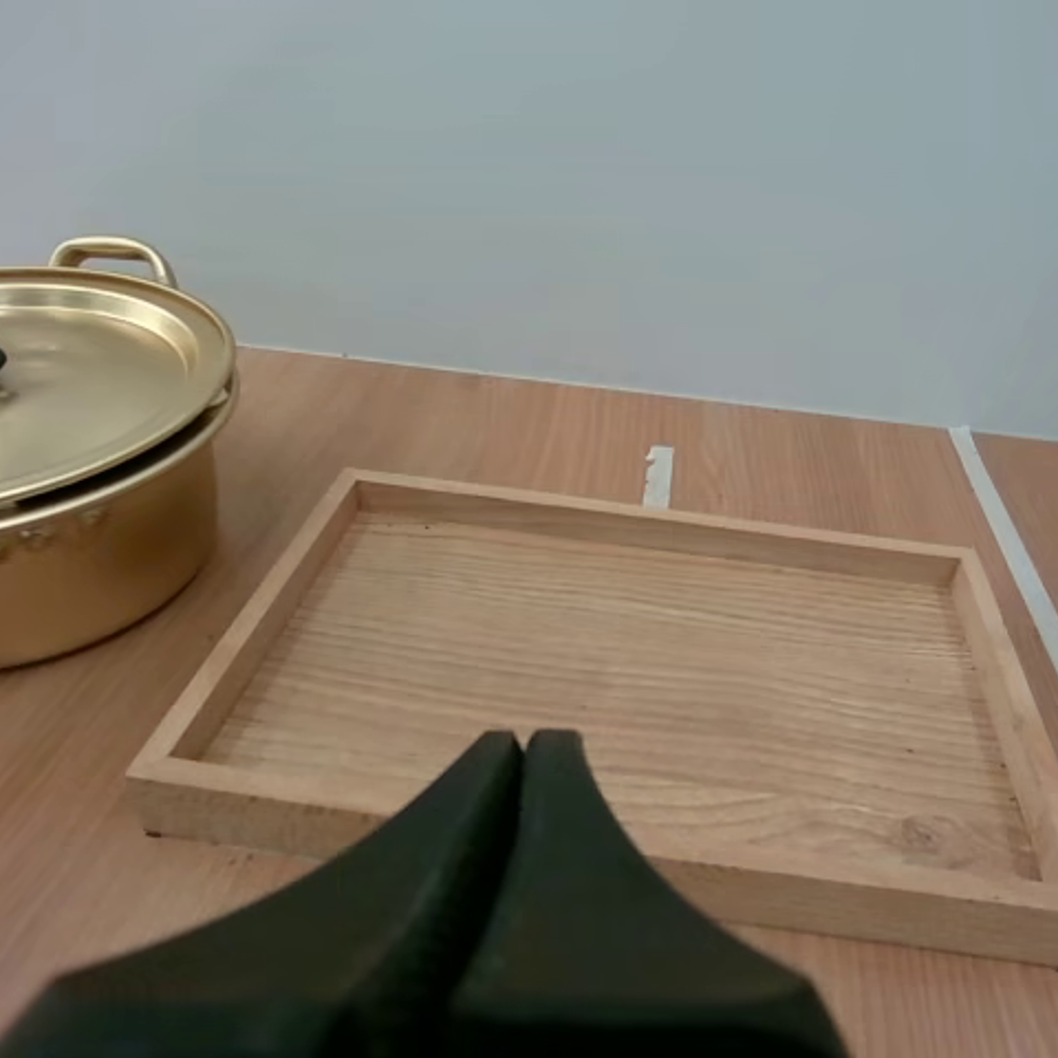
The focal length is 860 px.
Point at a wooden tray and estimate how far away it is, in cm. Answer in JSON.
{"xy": [644, 640], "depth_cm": 30.7}
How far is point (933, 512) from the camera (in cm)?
40.7
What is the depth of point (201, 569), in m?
0.330
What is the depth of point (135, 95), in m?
0.417
